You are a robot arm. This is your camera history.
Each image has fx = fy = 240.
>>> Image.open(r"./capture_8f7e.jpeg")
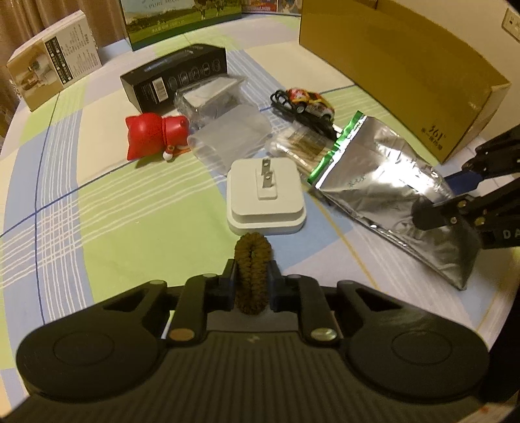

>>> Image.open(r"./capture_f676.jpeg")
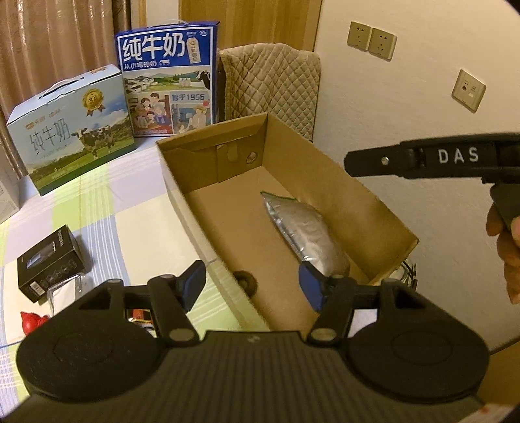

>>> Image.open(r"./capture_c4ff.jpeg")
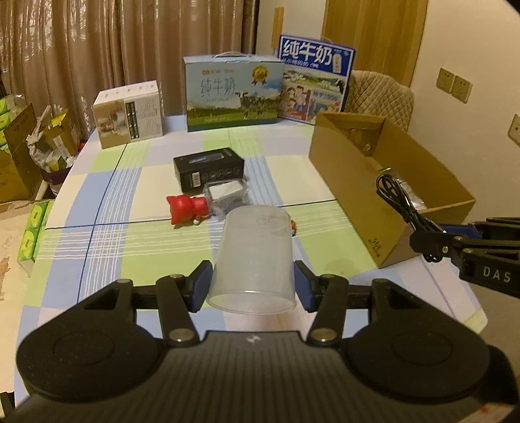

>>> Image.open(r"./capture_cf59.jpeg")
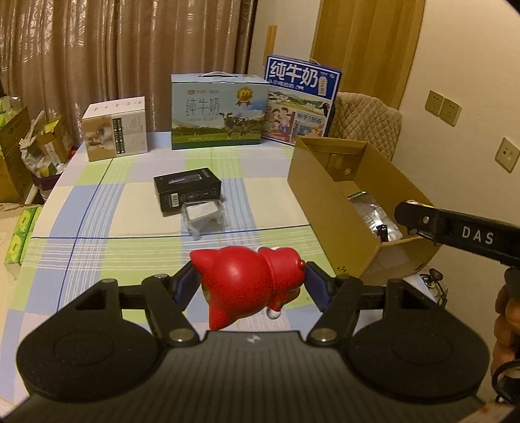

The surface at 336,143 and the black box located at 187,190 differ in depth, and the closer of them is the black box located at 187,190.
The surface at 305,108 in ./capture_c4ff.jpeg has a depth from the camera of 726 mm.
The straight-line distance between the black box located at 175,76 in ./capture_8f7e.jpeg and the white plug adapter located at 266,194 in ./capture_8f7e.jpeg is 195 mm.
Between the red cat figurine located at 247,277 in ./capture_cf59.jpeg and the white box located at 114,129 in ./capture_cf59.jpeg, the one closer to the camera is the red cat figurine.
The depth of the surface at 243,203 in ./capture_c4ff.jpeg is 453 mm.
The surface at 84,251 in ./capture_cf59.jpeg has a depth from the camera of 369 mm.
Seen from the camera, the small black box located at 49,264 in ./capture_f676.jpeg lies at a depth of 265 mm.
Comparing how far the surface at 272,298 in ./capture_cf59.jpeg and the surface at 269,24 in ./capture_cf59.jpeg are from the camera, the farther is the surface at 269,24 in ./capture_cf59.jpeg.
